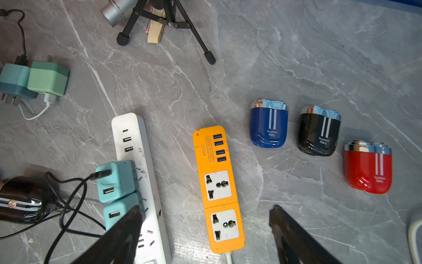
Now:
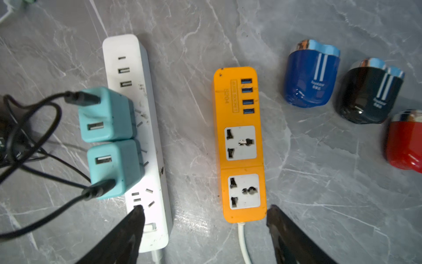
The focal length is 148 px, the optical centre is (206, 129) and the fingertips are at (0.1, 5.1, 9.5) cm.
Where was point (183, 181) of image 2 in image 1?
[178, 219]
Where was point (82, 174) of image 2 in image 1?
[97, 222]
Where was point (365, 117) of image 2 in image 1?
[317, 151]
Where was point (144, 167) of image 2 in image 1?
[145, 212]
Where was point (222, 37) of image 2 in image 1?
[199, 101]
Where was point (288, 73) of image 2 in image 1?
[250, 124]
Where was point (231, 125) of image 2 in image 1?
[209, 171]
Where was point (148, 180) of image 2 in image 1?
[149, 223]
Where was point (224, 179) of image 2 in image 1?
[208, 216]
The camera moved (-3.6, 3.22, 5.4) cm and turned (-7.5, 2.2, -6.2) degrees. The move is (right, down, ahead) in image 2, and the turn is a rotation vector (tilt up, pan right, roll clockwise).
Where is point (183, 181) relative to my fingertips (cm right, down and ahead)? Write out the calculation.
In image 1: (178, 219)
Lens distortion: small
Corrected for the turn = (178, 219) rotated by (7.5, -2.2, 6.2) degrees = (166, 191)
Parallax in x = 166 - 183 = -17 px
Pixels from centre = 166 - 206 = -40 px
Depth = (focal length * move right - pixels from centre * move ahead) / parallax = (148 * (-3.6) - (-40) * 5.4) / (-17) = (-532.8 - (-216)) / (-17) = -316.8 / (-17) = 18.6 cm
Right of the camera: about -2.8 cm
Down from the camera: about 6.1 cm
Offset = (right, down, depth) - fingertips = (-2.8, 6.1, 18.6) - (0.1, 5.1, 9.5) = (-2.9, 1.0, 9.1) cm
Between the fingers? no
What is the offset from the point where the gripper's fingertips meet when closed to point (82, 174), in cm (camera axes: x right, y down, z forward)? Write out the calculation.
In image 1: (97, 222)
Lens distortion: small, but non-square pixels can throw off triangulation
Depth by eye: about 16.8 cm
Right of the camera: about -14.1 cm
Down from the camera: about 4.8 cm
Offset = (right, down, depth) - fingertips = (-14.1, 4.8, 16.8) - (0.1, 5.1, 9.5) = (-14.2, -0.3, 7.3) cm
Between the fingers? no
